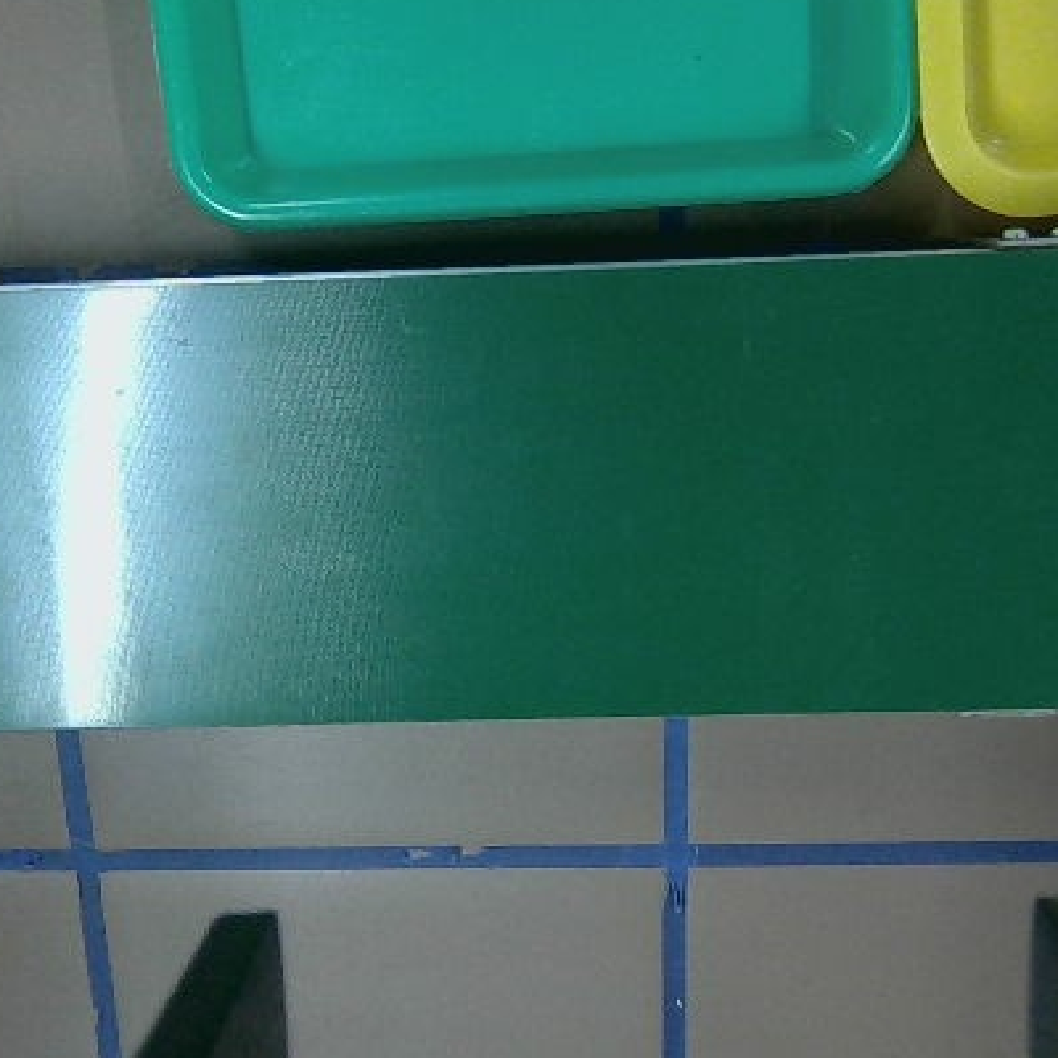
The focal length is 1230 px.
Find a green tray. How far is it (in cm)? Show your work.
Position in the image: (408, 38)
Edges: (157, 40), (911, 40)
Span in the image = 911 - 157 = 754 px
Actual span ≈ 25.0 cm
Depth = focal length · actual span / span in the image = 1230 · 25.0 / 754 = 40.8 cm
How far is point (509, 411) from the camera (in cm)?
39.0
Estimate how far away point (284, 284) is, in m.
0.384
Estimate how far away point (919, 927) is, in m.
0.503
